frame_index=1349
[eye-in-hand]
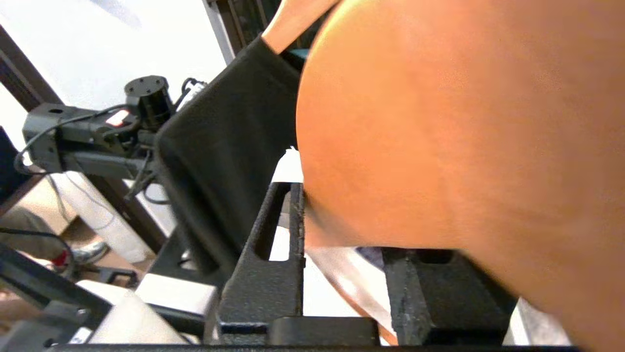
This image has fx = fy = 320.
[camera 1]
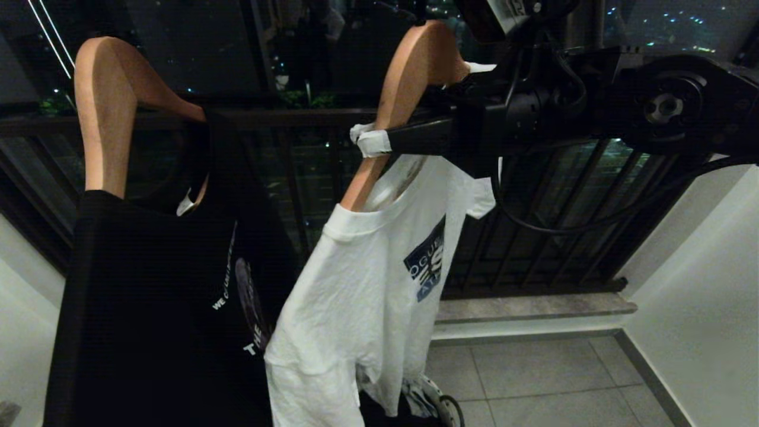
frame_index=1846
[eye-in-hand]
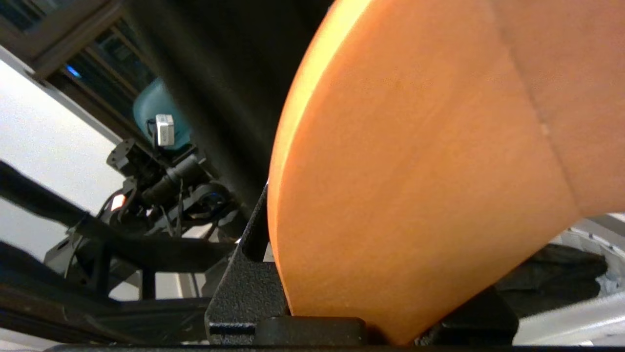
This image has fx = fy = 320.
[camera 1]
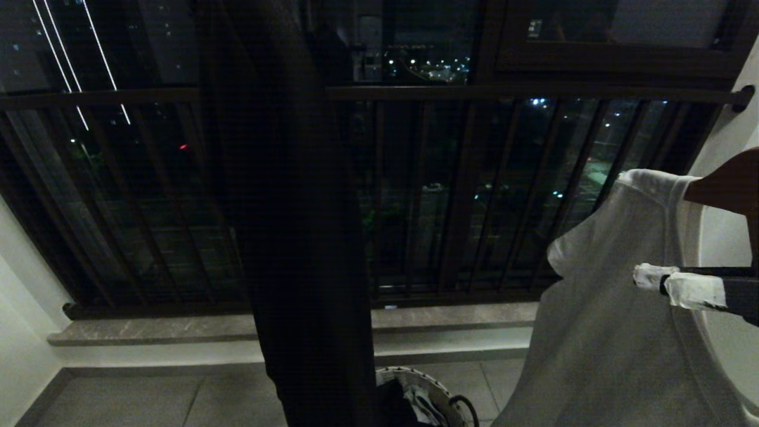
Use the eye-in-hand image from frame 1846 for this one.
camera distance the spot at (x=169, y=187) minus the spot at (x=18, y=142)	-643 millimetres
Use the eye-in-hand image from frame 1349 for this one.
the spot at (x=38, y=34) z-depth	992 millimetres
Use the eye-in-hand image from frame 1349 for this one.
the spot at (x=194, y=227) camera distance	304 millimetres
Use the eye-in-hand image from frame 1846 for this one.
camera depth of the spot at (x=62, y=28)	1184 millimetres
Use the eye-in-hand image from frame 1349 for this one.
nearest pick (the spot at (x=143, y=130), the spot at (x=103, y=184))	the spot at (x=143, y=130)
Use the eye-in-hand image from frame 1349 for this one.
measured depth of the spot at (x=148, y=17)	1349 millimetres
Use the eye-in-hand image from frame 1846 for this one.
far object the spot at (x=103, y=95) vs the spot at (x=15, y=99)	the spot at (x=103, y=95)
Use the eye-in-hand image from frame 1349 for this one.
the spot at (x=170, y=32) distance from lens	1381 millimetres
